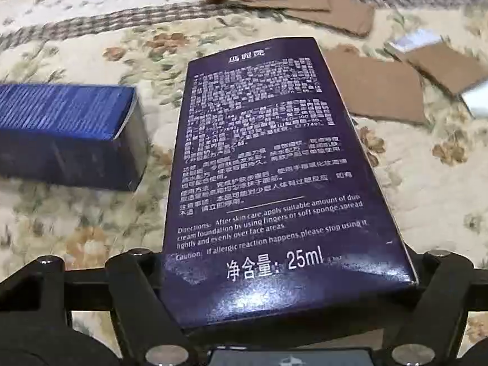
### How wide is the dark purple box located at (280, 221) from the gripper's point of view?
approx. 53 mm

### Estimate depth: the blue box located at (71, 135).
approx. 154 mm

